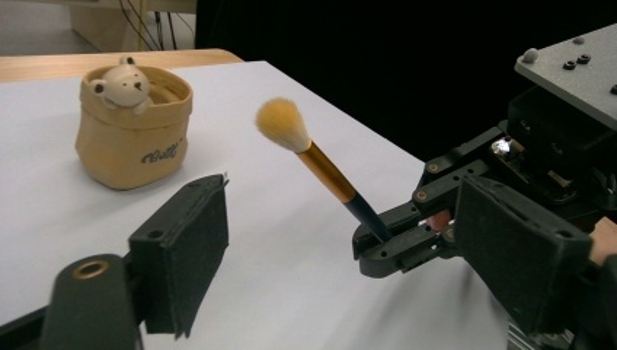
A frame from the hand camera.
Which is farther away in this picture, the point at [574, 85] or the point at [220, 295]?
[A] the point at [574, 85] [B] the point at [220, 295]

[B] the point at [220, 295]

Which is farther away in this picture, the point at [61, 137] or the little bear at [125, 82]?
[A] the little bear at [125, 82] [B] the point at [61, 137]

[B] the point at [61, 137]

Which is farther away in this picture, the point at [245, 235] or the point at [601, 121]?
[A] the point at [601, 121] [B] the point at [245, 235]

[B] the point at [245, 235]

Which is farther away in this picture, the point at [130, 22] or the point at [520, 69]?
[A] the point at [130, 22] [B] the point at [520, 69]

[A] the point at [130, 22]

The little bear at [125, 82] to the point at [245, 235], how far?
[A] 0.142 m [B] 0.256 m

[A] 0.142 m

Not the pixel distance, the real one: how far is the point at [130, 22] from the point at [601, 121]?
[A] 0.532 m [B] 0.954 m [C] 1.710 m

[C] 1.710 m

